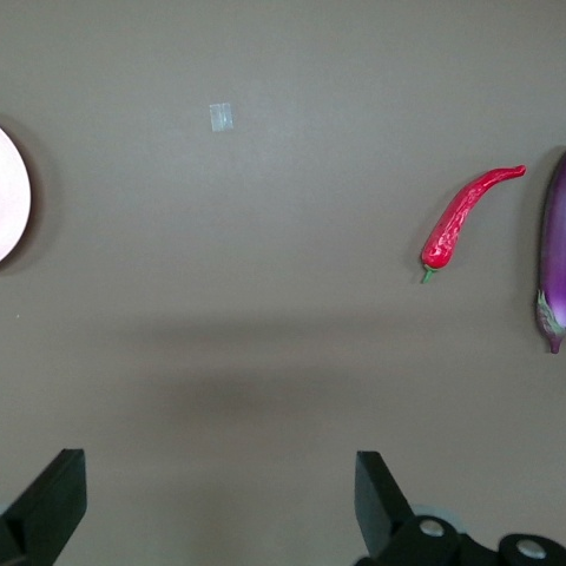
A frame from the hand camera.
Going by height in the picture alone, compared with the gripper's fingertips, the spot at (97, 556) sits lower.
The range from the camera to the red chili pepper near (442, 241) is 52.6 cm.
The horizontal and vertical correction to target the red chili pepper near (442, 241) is 23.1 cm to the right and 8.4 cm up.
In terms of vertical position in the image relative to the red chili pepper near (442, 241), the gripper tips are further down.
